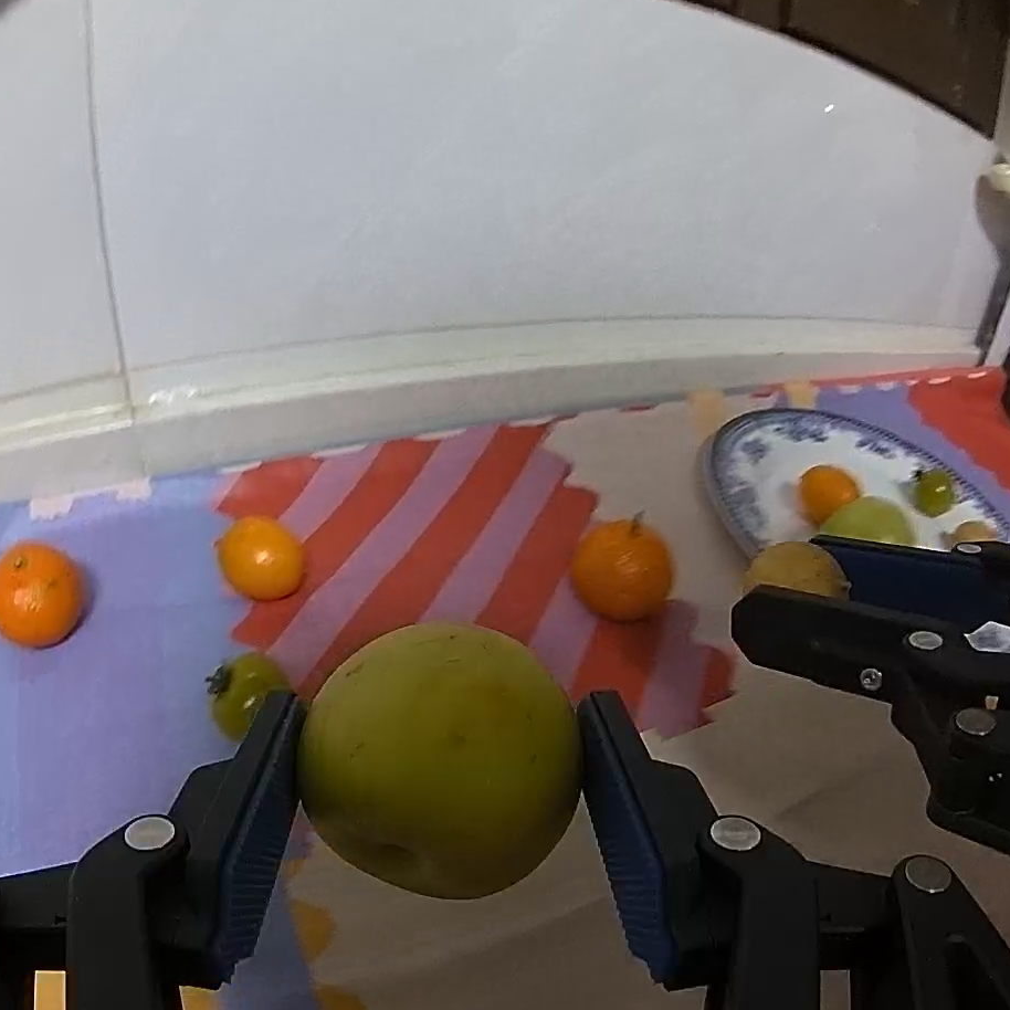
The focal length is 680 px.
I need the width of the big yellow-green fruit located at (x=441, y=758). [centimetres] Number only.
4.3
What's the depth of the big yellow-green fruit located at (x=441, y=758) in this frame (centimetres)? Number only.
8.8
